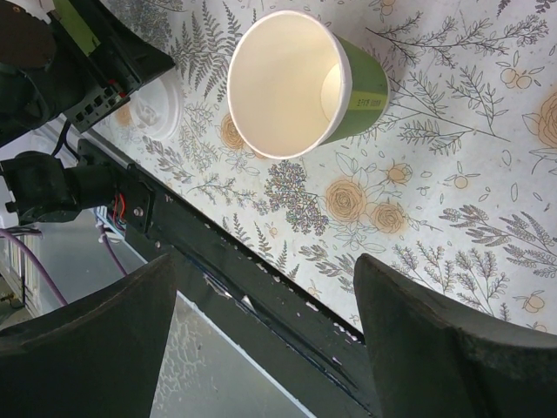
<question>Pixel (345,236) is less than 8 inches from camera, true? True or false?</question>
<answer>false</answer>
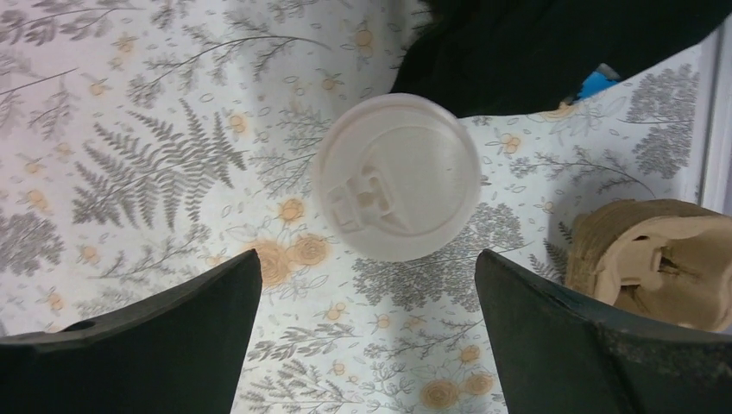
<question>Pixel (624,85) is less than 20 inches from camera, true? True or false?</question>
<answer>true</answer>
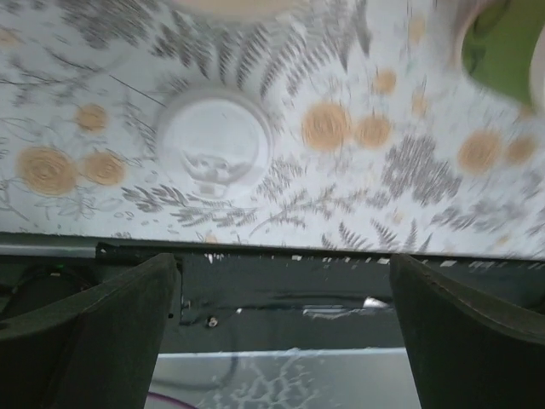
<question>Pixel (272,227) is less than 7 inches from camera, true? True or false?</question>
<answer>false</answer>
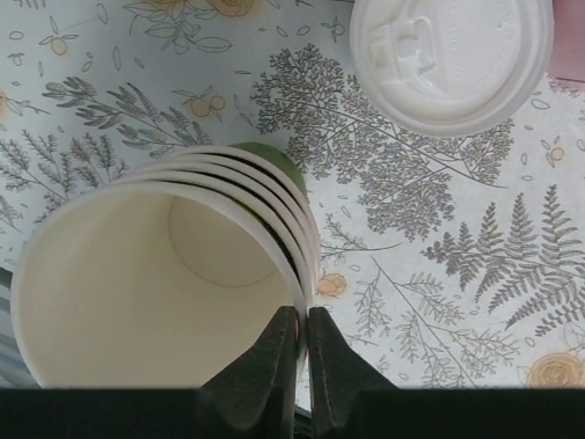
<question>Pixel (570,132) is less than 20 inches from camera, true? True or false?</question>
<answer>true</answer>
